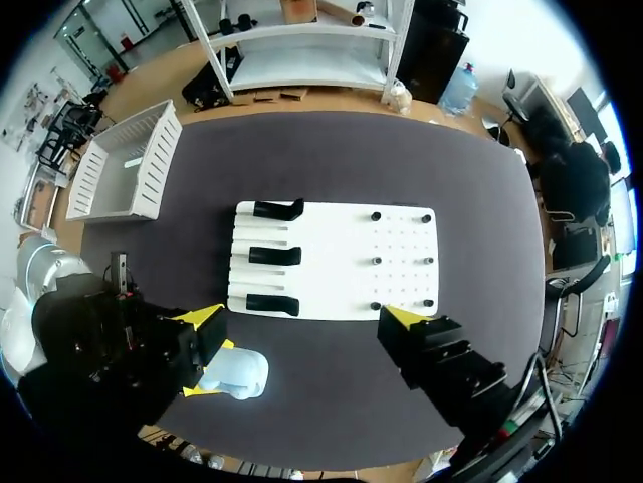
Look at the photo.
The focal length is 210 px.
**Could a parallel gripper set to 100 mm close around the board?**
Nope.

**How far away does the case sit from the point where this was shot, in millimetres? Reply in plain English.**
The case sits about 90 mm away.

